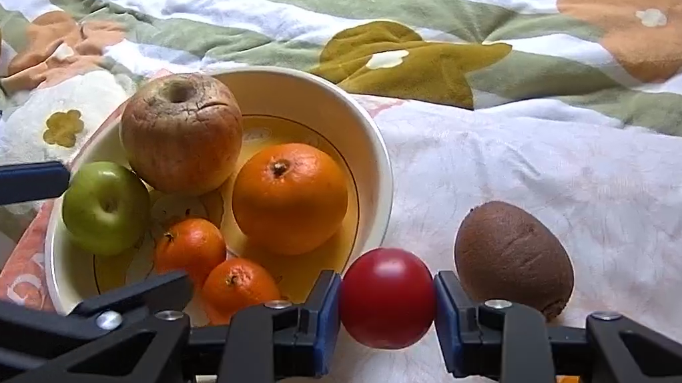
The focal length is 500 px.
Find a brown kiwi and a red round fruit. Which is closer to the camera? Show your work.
Brown kiwi: at (514, 256), depth ≈ 21.1 cm
Red round fruit: at (388, 299), depth ≈ 13.0 cm
Comparison: 13.0 < 21.1
Answer: red round fruit
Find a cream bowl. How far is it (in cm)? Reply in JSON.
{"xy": [371, 156], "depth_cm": 25.4}
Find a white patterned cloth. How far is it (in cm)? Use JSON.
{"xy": [678, 222], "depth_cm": 24.3}
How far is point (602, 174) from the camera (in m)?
0.27
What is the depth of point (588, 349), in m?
0.09
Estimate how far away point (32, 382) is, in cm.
5.7
